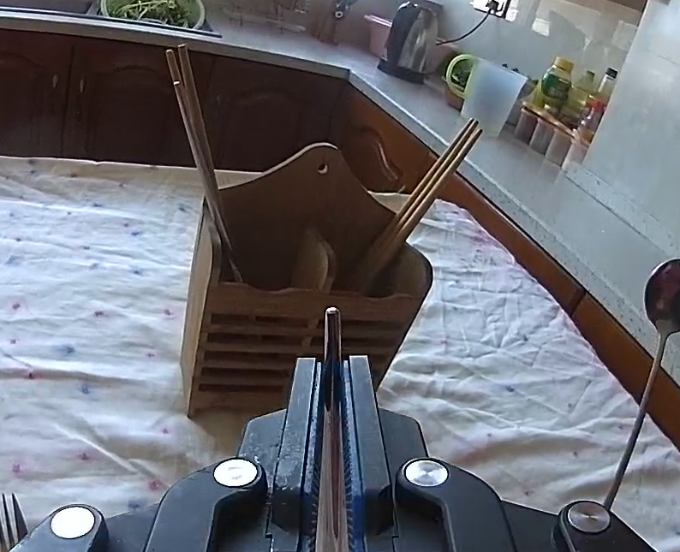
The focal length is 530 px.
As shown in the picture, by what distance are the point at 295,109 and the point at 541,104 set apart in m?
0.669

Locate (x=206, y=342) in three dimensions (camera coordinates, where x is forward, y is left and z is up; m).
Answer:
(0.314, 0.081, -0.041)

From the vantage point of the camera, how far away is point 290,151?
1.413 meters

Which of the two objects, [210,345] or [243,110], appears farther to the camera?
[243,110]

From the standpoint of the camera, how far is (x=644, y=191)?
90.4 cm

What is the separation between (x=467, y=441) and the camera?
0.409 m

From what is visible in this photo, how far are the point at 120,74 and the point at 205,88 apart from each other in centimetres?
22.0

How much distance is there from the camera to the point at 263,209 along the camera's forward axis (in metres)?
0.340

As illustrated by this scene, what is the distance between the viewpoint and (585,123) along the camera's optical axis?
3.798 feet

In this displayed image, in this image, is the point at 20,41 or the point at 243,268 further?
the point at 20,41

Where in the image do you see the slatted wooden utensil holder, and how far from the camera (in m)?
(301, 335), 0.335 m

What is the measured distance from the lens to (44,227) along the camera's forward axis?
457 millimetres

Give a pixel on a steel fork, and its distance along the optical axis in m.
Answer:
[5, 524], 0.224 m

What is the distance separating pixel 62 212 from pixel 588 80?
1.295 meters

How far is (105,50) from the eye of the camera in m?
1.075

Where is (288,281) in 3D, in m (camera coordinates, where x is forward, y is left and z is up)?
(0.369, 0.036, -0.004)

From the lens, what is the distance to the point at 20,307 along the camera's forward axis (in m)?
0.368

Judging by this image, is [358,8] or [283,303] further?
[358,8]

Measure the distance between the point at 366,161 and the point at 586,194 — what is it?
0.517 meters
